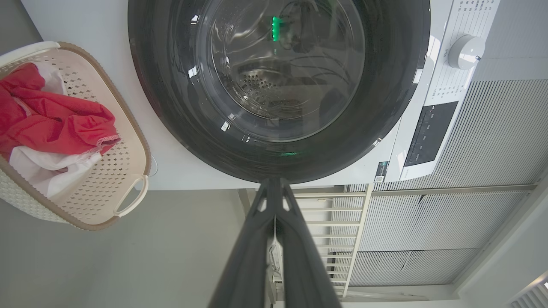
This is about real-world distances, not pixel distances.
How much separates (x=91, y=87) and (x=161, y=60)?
168 mm

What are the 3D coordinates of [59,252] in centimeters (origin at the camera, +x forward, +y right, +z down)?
(41.1, -45.1, 18.1)

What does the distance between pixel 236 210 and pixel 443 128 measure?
58.87 inches

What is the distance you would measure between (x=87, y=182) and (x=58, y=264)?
6.90 inches

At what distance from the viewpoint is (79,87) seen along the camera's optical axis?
15.28 inches

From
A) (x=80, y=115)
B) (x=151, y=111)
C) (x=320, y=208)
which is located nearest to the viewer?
(x=80, y=115)

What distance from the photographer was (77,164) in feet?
1.12

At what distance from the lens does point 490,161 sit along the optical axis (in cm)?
160.3

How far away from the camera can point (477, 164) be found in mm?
1624

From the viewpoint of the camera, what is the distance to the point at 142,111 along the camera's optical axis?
451 millimetres

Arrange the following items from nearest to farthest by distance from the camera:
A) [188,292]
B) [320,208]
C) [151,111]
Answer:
[151,111], [188,292], [320,208]

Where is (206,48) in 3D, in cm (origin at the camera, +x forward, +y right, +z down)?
(39.8, -13.4, -22.7)

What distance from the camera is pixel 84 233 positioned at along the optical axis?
47.0 cm

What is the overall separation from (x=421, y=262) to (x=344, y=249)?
114.3 cm

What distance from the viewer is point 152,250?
0.70 meters

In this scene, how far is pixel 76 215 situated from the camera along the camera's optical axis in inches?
15.04

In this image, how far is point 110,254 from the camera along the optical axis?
0.54 metres

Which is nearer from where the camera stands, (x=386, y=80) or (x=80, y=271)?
(x=386, y=80)

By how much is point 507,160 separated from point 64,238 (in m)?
2.61

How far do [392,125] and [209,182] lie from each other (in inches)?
18.03

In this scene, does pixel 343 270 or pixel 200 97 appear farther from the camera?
pixel 343 270

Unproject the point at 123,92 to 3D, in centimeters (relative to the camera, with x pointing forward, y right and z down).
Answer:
(42.4, -31.6, -15.4)

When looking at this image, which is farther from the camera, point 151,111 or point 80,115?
point 151,111
